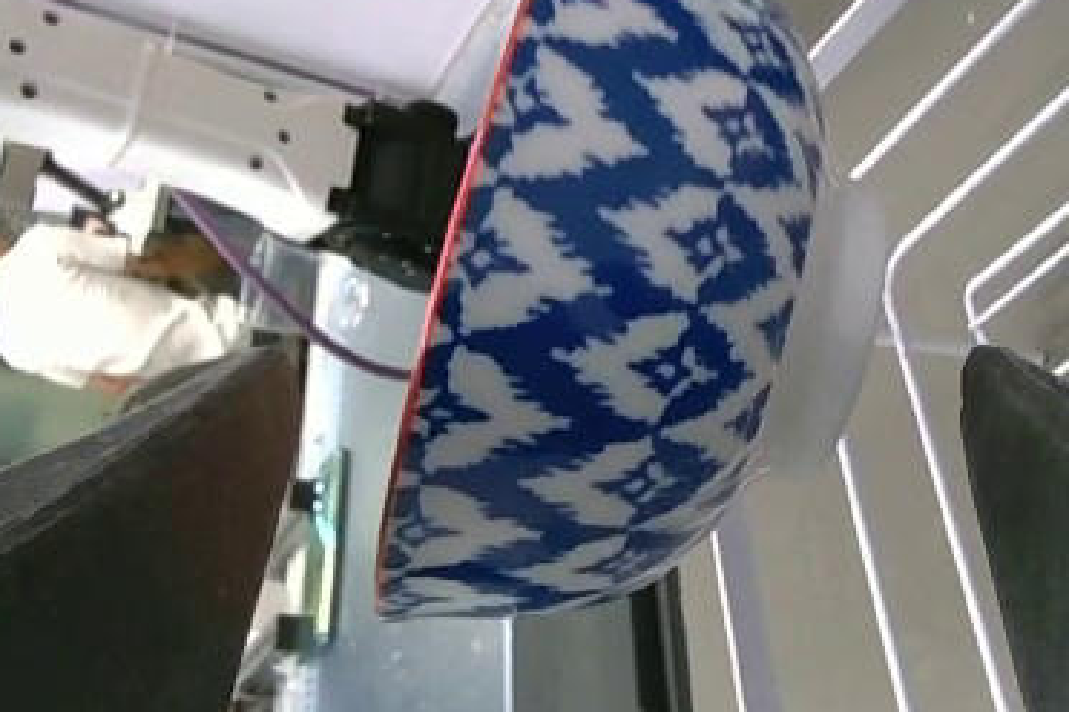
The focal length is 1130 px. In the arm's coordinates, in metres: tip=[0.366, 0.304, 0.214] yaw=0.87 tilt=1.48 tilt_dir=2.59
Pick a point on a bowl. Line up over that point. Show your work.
Bowl: pixel (650, 317)
Where the gripper would land: (799, 414)
Gap right in the image ~ 0.018 m (measured in the arm's xy plane; from this camera angle, the point appears left of the landing spot)
Gap up in the image ~ -0.002 m
Image right, in the arm's axes = (cos(yaw), sin(yaw)) = (cos(0.87), sin(0.87)) = (0.645, 0.764)
Image up, in the arm's axes = (-sin(yaw), cos(yaw)) = (-0.764, 0.645)
Move = gap right * image right + gap up * image up = 0.018 * (0.645, 0.764) + (-0.002) * (-0.764, 0.645) = (0.013, 0.012) m
Goal = tip + move = (0.366, 0.304) + (0.013, 0.012) = (0.379, 0.316) m
Length of the move = sqrt(0.013**2 + 0.012**2) = 0.018 m
Lined up before the move (within 0.02 m)? 0.018 < 0.02, so yes
